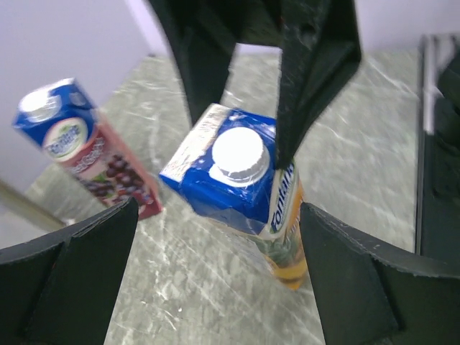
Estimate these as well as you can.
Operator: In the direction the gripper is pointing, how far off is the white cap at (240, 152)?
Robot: 2.5cm
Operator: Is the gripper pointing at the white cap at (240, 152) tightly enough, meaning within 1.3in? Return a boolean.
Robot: true
